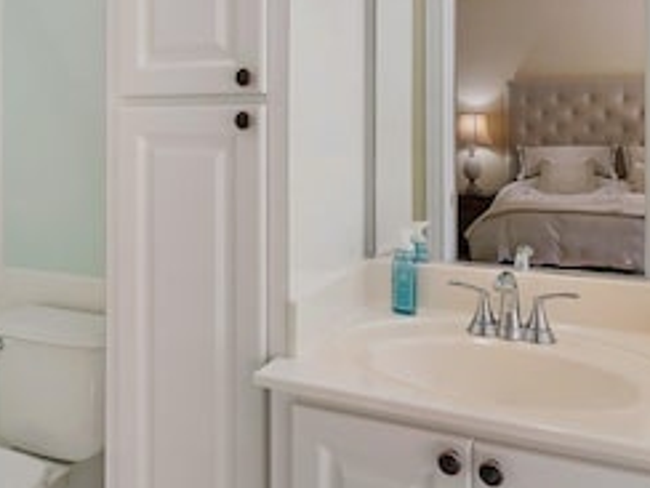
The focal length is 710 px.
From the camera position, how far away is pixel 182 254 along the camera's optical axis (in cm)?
126

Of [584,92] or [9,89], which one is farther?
[9,89]

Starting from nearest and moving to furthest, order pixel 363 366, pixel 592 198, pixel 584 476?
pixel 584 476, pixel 363 366, pixel 592 198

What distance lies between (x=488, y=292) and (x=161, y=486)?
73cm

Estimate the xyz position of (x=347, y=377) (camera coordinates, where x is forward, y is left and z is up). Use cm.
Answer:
(118, -3, -20)

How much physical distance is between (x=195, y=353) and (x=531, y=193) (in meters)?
0.75

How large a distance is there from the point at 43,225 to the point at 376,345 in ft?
3.61

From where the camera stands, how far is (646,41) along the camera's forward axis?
4.45 feet

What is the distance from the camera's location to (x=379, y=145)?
158 cm

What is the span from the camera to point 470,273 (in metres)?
1.54

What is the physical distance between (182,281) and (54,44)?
1.00 meters

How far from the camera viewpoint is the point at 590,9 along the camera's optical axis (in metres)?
1.37

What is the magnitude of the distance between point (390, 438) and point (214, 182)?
1.61 feet

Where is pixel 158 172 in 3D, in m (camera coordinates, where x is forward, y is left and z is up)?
(1.26, 0.31, 0.13)

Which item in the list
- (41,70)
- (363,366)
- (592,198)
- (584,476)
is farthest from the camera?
(41,70)

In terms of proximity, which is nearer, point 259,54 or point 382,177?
point 259,54

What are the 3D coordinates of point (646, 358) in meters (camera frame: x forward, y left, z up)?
(1.32, -0.53, -0.18)

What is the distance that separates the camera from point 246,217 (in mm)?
1206

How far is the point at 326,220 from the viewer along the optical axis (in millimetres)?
1374

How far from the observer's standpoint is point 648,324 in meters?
1.44

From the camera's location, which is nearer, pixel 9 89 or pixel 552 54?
pixel 552 54

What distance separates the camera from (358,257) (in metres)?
1.57

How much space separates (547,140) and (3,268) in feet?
5.04
